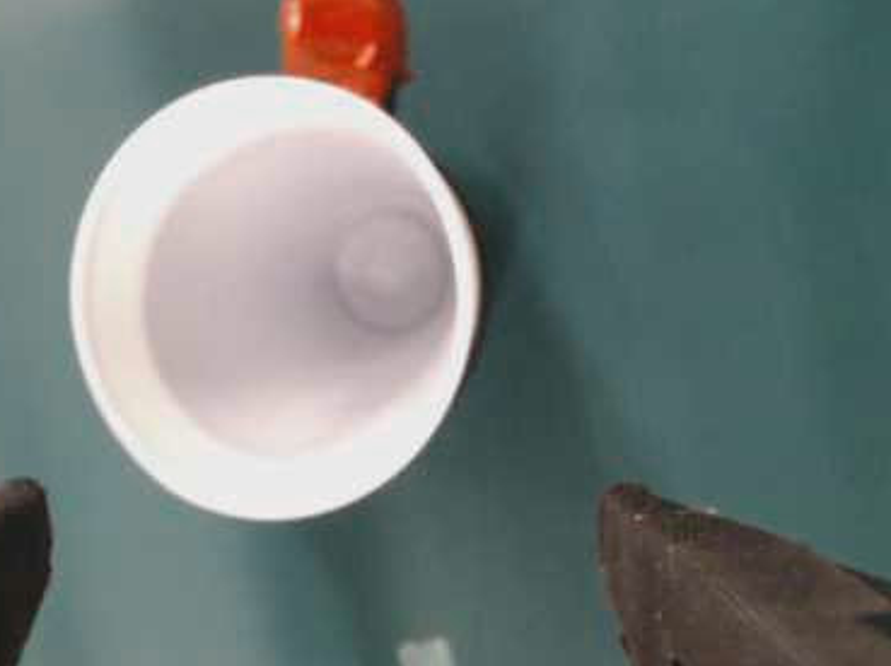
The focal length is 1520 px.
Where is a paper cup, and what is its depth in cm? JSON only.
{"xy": [274, 285], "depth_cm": 34.1}
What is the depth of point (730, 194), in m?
0.36
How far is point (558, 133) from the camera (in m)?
0.36
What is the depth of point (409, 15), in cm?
35.8
